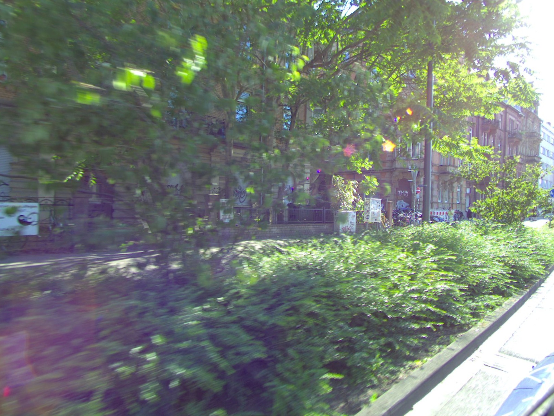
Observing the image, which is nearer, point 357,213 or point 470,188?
point 357,213

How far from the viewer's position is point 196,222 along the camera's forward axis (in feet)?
11.3

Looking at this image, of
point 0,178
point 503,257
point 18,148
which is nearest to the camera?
point 18,148

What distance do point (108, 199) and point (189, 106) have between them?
105cm

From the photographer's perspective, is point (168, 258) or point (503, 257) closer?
point (503, 257)

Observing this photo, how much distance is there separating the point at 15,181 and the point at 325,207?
1197cm

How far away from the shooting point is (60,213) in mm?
2230

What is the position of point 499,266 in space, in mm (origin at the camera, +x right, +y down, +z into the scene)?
(3695, 934, 5943)

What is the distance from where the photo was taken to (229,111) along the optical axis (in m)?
3.01

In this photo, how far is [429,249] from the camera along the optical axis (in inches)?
193

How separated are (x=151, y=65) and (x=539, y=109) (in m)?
80.6

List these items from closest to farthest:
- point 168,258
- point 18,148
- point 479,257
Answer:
1. point 18,148
2. point 479,257
3. point 168,258

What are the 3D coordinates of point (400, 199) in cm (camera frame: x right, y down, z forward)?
(1173, -77, 3350)

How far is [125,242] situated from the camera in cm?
322

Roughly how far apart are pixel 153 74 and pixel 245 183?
1745 millimetres

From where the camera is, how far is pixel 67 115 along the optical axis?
7.77 ft

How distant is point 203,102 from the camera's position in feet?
8.22

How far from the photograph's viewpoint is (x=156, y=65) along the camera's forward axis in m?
1.27

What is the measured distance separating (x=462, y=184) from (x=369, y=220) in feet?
98.0

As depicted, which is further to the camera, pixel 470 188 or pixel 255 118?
pixel 470 188

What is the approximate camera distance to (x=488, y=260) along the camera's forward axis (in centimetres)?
603

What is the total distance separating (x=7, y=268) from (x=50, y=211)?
208 inches

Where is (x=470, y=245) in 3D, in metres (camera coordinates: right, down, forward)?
(3.44, 0.65, 6.33)
